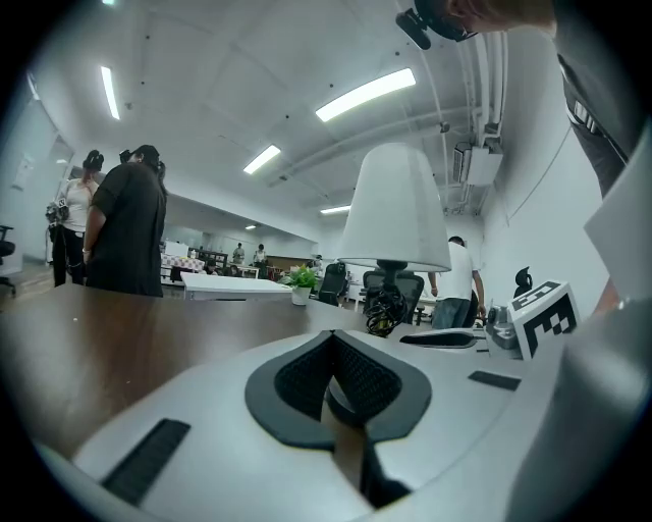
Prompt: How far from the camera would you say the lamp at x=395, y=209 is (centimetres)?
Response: 15.1 centimetres

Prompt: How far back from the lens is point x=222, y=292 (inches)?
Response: 30.9 inches

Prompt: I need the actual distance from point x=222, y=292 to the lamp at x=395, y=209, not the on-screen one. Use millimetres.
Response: 964 millimetres

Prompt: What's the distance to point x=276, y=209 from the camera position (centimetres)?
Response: 447.4 centimetres

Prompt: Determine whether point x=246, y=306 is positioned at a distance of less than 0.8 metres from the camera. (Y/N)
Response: Y

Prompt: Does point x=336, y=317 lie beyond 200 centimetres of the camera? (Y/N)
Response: N

